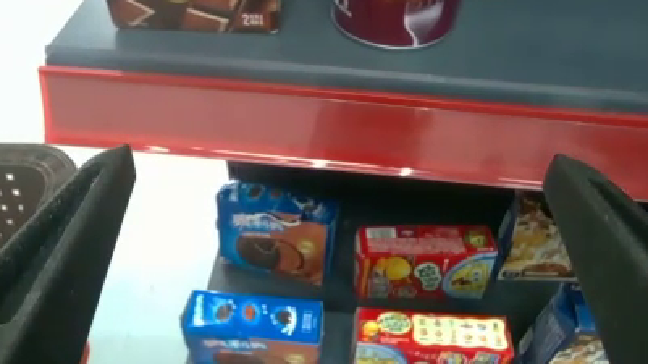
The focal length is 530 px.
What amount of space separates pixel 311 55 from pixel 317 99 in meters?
0.03

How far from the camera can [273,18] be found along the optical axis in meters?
0.27

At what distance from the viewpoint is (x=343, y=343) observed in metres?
0.56

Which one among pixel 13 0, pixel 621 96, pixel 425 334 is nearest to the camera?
pixel 621 96

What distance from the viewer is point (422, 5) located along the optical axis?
0.840 ft

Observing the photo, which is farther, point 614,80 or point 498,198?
point 498,198

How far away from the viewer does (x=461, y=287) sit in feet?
1.94

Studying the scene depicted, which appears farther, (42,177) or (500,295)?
(500,295)

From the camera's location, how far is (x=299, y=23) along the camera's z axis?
0.29m

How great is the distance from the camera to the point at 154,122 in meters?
0.27

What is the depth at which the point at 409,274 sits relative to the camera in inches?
22.74

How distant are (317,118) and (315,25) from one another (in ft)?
0.20

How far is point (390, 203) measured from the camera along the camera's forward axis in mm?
646

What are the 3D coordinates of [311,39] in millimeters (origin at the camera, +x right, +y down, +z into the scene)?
(-7, -74, 277)

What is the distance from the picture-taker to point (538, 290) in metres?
0.62

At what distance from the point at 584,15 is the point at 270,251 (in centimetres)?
40.6

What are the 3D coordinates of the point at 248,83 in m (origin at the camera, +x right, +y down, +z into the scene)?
(-0.037, -0.047, 0.254)

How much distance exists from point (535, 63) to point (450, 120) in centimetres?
5.7

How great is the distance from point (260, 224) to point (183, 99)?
1.104ft

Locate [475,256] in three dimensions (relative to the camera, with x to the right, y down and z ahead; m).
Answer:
(0.160, 0.079, 0.564)

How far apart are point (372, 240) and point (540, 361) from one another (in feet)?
0.65

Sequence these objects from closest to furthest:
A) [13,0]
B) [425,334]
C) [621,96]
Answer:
[621,96] → [425,334] → [13,0]

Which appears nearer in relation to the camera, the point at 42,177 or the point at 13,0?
the point at 42,177
